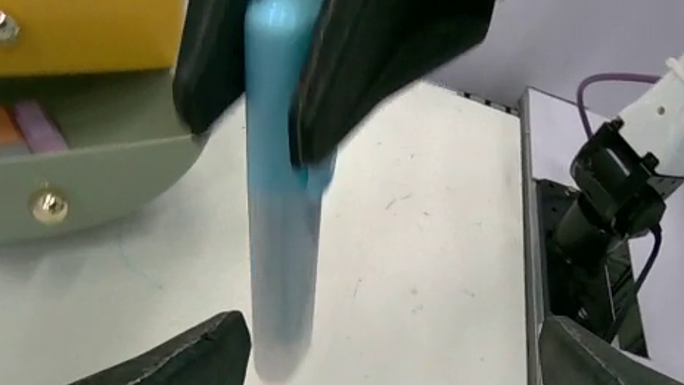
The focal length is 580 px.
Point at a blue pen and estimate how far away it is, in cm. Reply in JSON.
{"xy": [286, 193], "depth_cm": 13.3}
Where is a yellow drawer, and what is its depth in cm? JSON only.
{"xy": [87, 14], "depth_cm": 37.4}
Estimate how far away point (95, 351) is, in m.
0.380
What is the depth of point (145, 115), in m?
0.443
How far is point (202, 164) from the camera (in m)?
0.517
